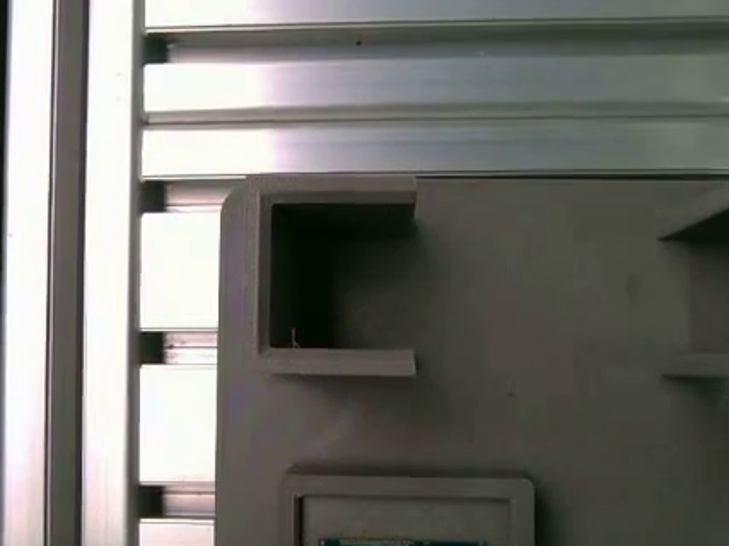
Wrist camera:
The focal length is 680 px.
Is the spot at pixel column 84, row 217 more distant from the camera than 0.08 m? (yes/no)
Yes
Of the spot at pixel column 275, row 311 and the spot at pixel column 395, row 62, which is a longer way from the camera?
the spot at pixel column 395, row 62
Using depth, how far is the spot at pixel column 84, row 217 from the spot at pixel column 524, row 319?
Around 0.120 m, point to point.
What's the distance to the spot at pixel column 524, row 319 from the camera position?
The depth is 0.167 m.
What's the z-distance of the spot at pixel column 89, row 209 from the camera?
Approximately 0.181 m.
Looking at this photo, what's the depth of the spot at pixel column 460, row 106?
Roughly 0.181 m from the viewpoint.
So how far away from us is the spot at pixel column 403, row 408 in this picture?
Roughly 0.165 m.
